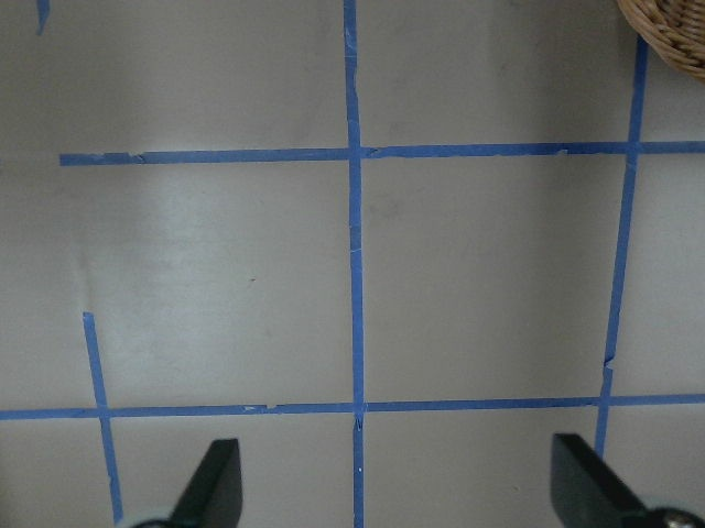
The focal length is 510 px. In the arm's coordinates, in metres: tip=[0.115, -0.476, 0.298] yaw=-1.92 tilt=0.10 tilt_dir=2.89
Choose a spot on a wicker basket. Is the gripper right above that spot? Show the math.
Wicker basket: at (679, 37)
Going straight down, the gripper lands at: (365, 265)
Offset right in the image ≈ 0.213 m
Offset up in the image ≈ 0.170 m
Image right, in the arm's axes = (cos(yaw), sin(yaw)) = (cos(-1.92), sin(-1.92)) = (-0.342, -0.940)
Image up, in the arm's axes = (-sin(yaw), cos(yaw)) = (0.940, -0.342)
Move = offset right · image right + offset up · image up = 0.213 · (-0.342, -0.940) + 0.170 · (0.940, -0.342) = (0.087, -0.258) m
Goal = tip + move = (0.115, -0.476) + (0.087, -0.258) = (0.202, -0.734) m
Length of the move = √(0.087² + (-0.258)²) = 0.272 m
Lined up (within 0.02 m)? 0.272 ≥ 0.02, so no
